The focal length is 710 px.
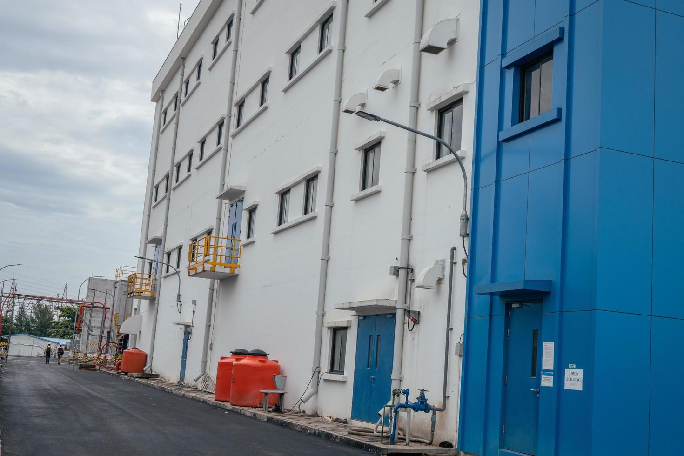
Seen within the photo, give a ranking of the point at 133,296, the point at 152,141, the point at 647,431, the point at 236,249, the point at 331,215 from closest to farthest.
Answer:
the point at 647,431 → the point at 331,215 → the point at 236,249 → the point at 133,296 → the point at 152,141

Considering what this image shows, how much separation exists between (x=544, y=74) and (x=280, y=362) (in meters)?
12.0

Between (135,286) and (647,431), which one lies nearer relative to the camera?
(647,431)

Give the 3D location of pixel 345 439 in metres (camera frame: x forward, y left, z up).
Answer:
(12.91, -0.07, -3.83)

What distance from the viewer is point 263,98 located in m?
25.4

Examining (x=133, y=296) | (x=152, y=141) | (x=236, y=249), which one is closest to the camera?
(x=236, y=249)

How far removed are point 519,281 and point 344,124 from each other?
911cm

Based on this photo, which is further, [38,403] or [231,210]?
[231,210]

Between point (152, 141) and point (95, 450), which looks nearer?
point (95, 450)

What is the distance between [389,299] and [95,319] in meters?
68.0

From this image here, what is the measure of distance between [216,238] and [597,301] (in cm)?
1703

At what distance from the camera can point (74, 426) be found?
1307 cm

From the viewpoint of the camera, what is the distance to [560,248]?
10070 millimetres

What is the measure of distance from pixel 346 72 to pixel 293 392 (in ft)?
28.3

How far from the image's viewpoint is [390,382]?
14328 mm

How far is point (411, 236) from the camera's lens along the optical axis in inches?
570

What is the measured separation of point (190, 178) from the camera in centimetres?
3381

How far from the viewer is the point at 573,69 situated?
10.5 meters

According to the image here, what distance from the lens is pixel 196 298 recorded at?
1152 inches

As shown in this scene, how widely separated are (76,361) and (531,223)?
4884 cm

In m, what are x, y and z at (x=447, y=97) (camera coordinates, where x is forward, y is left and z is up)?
(13.76, -2.04, 2.51)

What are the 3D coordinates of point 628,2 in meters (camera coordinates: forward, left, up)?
(10.36, -4.16, 3.27)

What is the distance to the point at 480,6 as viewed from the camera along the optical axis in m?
13.0
